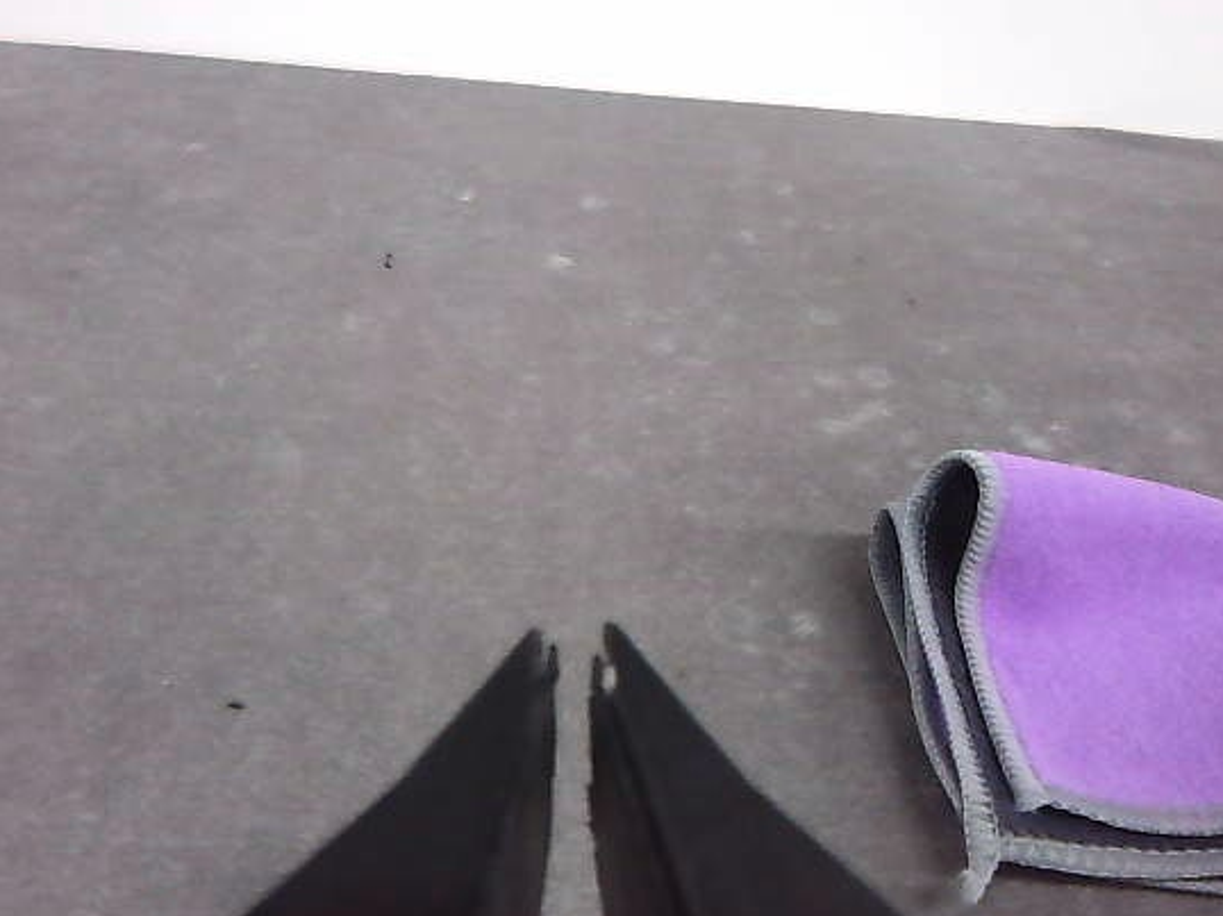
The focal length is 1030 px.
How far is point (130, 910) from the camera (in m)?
0.209
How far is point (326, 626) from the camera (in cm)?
27.8
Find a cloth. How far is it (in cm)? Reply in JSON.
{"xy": [1121, 664], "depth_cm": 27.0}
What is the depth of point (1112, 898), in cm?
23.0
